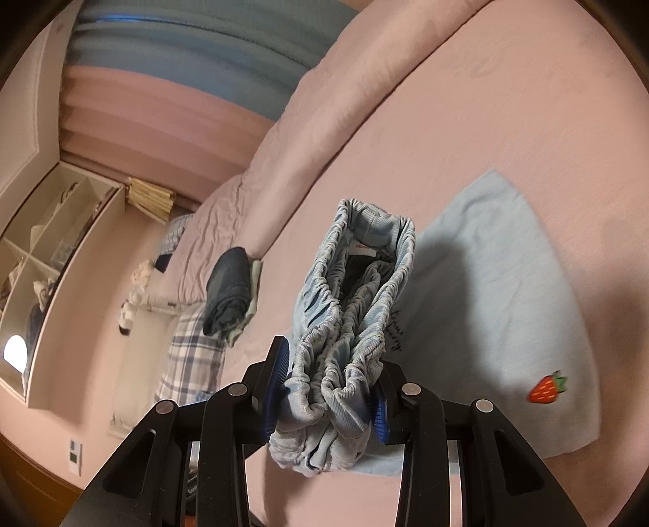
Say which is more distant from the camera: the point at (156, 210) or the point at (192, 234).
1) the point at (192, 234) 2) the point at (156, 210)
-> 2) the point at (156, 210)
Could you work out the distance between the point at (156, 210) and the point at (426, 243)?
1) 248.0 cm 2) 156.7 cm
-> 2) 156.7 cm
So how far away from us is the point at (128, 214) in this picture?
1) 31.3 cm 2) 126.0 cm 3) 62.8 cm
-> 2) 126.0 cm
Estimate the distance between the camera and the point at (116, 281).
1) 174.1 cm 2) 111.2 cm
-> 2) 111.2 cm
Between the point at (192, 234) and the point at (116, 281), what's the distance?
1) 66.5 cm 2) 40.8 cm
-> 1) 66.5 cm
